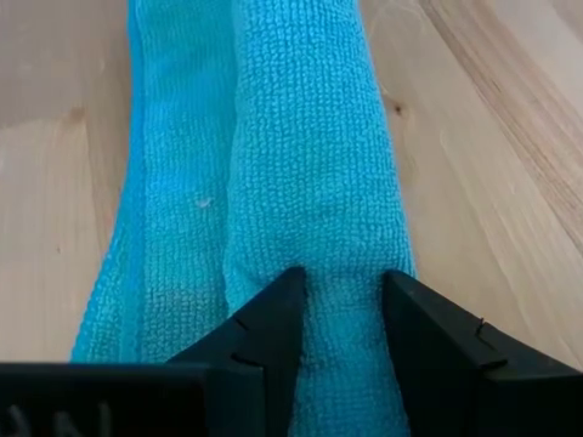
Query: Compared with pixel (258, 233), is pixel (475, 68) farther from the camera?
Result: yes
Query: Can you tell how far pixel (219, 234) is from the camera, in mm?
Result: 115 millimeters
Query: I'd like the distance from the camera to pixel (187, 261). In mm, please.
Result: 112 millimeters
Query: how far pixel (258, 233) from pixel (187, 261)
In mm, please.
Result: 23 millimeters
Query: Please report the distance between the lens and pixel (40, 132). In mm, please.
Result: 136 millimeters
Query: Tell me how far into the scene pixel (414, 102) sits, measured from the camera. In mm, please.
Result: 129 millimeters
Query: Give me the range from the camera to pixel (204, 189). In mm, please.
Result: 120 millimeters
